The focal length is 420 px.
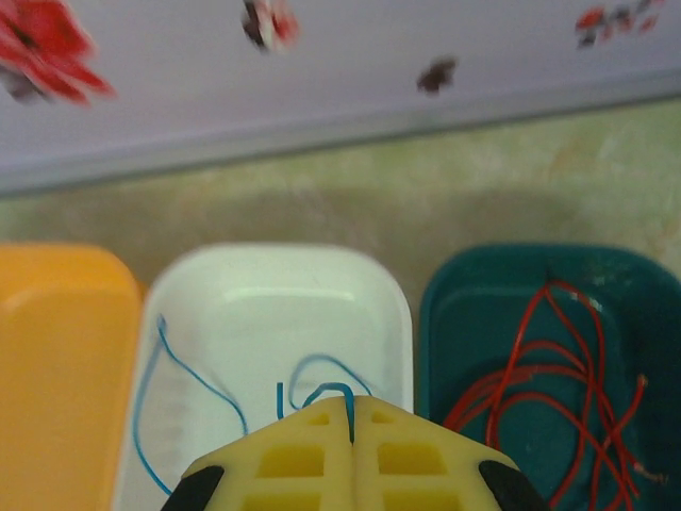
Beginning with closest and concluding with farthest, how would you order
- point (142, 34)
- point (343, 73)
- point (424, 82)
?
1. point (142, 34)
2. point (343, 73)
3. point (424, 82)

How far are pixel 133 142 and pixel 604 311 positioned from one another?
41.0cm

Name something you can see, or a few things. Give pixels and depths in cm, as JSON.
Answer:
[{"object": "white tray", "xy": [277, 261], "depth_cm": 27.5}]

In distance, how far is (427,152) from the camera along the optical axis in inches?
13.81

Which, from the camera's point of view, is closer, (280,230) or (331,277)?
(331,277)

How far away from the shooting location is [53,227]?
1.128 feet

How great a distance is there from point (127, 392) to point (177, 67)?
225 mm

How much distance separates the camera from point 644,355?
0.886ft

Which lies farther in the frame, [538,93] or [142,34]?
[538,93]

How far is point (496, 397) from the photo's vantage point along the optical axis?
27.8 cm

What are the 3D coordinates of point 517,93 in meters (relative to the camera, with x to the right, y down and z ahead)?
(0.158, -0.148, 0.373)

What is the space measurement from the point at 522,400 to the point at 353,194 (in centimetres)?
19.9

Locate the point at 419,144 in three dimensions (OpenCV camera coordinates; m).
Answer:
(0.065, -0.096, 0.354)

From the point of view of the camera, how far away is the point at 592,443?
27.0cm

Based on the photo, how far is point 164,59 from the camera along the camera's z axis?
0.957 feet

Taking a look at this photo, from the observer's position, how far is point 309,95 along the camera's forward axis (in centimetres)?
34.6

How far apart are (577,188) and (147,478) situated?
1.220ft

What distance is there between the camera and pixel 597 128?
0.352 meters
